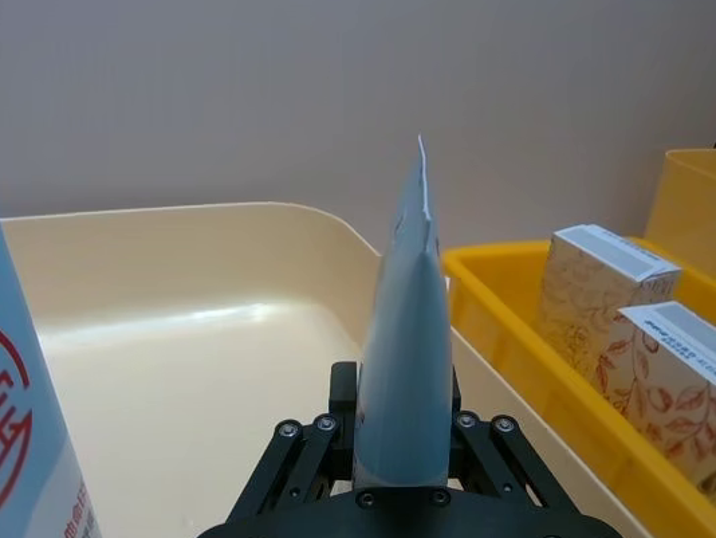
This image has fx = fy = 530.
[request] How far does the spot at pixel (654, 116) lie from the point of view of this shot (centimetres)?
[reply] Looks like 48.0 cm.
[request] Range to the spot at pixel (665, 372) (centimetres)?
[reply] Approximately 20.9 cm.
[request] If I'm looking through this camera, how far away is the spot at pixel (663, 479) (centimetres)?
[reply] It's about 18.8 cm away.
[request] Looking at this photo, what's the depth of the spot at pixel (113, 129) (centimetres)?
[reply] About 31.4 cm.
